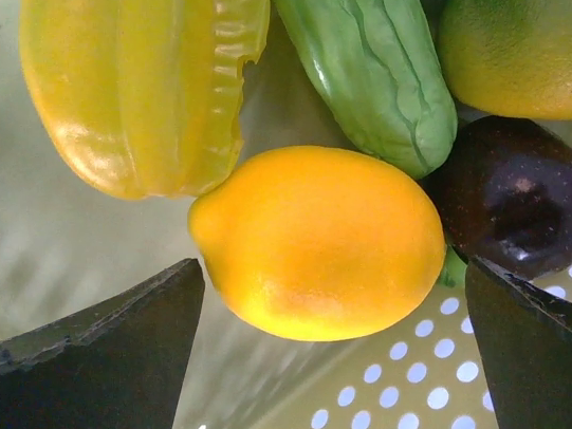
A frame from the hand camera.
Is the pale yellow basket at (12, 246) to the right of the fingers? nope
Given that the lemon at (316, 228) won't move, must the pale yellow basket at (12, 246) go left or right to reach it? right
